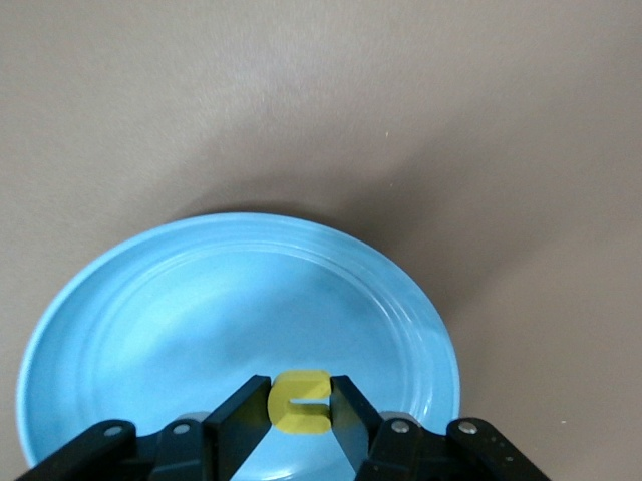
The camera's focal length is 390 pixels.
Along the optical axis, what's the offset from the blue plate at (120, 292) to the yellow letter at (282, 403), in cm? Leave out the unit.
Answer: -3.4
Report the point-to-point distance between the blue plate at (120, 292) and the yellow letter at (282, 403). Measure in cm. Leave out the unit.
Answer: 9.0
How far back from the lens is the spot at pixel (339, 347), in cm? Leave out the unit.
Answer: 19.2
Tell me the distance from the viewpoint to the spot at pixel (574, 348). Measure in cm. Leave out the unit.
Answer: 21.3
